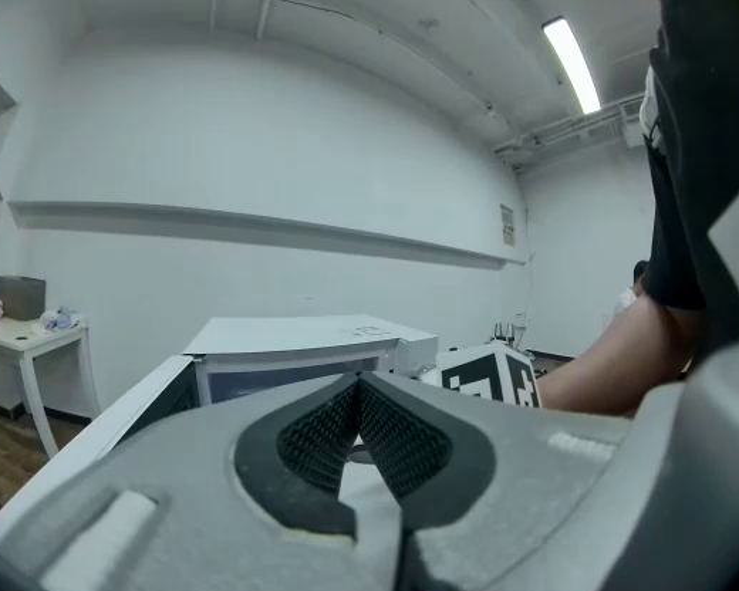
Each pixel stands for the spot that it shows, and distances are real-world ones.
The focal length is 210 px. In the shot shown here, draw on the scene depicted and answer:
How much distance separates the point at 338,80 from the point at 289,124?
0.702 m

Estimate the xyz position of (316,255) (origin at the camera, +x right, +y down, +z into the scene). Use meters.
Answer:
(-0.376, -0.282, 1.462)

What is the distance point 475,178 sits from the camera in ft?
7.117

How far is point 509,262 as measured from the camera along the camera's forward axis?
2.773 m

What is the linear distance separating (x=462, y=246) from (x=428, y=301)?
26.56 inches

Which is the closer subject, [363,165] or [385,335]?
[385,335]

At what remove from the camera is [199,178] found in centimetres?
91.9

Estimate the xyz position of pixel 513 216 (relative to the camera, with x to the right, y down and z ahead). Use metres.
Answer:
(2.139, -1.112, 2.691)

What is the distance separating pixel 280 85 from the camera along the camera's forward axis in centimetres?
104.4

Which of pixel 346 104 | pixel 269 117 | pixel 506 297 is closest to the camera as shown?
pixel 269 117

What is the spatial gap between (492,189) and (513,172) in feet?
3.346

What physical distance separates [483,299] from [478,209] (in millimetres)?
1099

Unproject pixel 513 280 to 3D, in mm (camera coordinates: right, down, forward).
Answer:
(2124, -177, 2834)

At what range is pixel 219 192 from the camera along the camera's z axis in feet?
3.247

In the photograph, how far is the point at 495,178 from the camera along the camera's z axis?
7.950 ft

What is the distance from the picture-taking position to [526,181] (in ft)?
9.143

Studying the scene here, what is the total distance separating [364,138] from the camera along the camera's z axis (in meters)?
1.419

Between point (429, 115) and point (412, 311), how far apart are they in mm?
2066

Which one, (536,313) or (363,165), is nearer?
(363,165)

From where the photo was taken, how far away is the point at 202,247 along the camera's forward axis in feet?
3.575

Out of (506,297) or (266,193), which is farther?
(506,297)

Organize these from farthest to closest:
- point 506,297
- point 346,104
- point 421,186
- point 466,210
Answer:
1. point 506,297
2. point 466,210
3. point 421,186
4. point 346,104

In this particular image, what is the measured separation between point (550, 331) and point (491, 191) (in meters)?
2.256
